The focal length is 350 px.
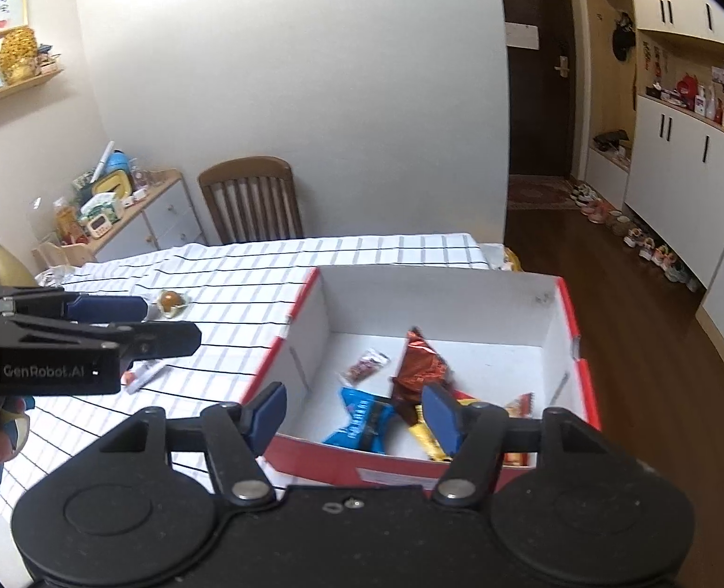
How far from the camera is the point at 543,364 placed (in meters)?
0.364

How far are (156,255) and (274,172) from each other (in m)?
0.557

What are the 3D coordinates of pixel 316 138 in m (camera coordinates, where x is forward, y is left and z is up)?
(1.164, 0.159, 0.559)

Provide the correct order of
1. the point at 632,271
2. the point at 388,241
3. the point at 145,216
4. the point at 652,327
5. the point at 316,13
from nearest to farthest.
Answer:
1. the point at 388,241
2. the point at 316,13
3. the point at 145,216
4. the point at 652,327
5. the point at 632,271

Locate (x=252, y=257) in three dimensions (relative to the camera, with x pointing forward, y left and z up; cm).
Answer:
(64.9, 21.0, 7.2)

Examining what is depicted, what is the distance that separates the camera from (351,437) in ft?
0.975

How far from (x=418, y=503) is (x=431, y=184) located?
1294mm

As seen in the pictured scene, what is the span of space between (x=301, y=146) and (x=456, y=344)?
1.033 metres

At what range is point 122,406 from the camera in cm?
39.2

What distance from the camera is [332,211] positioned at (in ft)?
4.411

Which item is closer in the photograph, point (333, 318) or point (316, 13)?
point (333, 318)

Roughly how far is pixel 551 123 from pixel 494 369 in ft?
9.242

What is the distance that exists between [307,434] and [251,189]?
45.26 inches

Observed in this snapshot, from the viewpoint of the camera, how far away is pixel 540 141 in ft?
7.946

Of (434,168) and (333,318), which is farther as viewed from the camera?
(434,168)

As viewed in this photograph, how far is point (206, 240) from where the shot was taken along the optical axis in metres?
1.444

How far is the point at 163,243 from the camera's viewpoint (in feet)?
3.740

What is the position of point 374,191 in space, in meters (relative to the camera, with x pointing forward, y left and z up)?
(1.280, -0.048, 0.387)

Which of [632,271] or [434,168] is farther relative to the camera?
[632,271]

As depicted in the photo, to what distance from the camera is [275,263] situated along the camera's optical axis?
24.50 inches

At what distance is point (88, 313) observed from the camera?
16.7cm

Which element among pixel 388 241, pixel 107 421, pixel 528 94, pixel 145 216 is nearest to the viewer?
pixel 107 421

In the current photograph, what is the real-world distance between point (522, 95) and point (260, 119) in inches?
85.53
